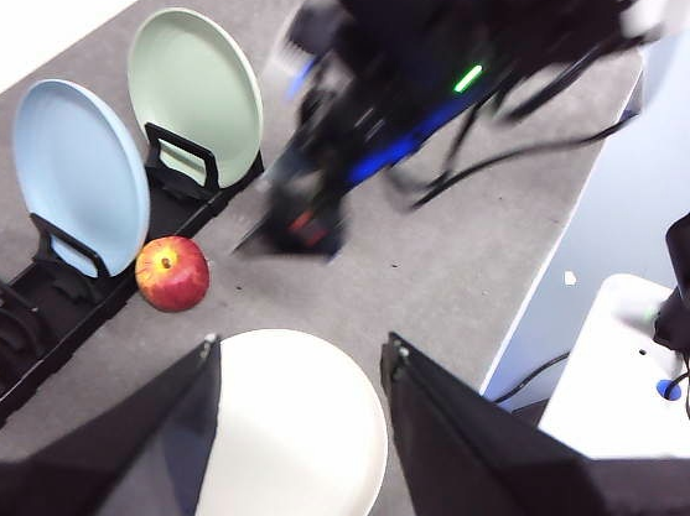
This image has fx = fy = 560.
[request] How much distance separates the camera from the blue plate seen at <82, 177>?
[A] 0.572 meters [B] 0.155 meters [C] 0.298 meters [D] 1.097 meters
[reply] A
[request] How much is the width of the apple?
[A] 0.033 meters [B] 0.071 meters
[reply] B
[request] closest to cam between the pale green plate seen at <195, 83> and the apple?
[A] the apple [B] the pale green plate
[reply] A
[request] please estimate depth for the white plate seen at <288, 431>
[A] 0.491 meters [B] 0.886 meters [C] 1.599 meters
[reply] A
[request] What depth would a depth sensor at the camera report for the plate rack?
[A] 0.923 meters [B] 0.550 meters
[reply] B
